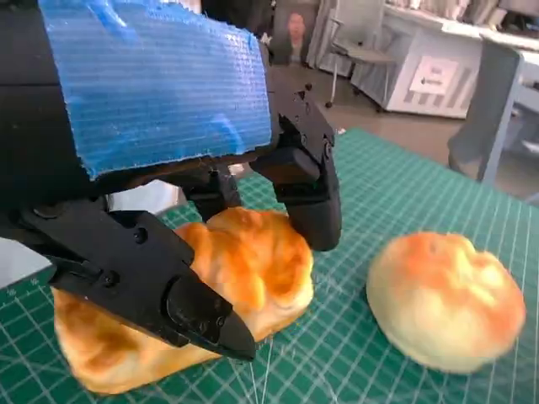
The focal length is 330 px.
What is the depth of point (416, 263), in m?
0.167
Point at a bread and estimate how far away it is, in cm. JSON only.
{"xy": [446, 302], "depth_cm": 15.0}
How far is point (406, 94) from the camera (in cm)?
272.7
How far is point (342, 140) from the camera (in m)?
0.383
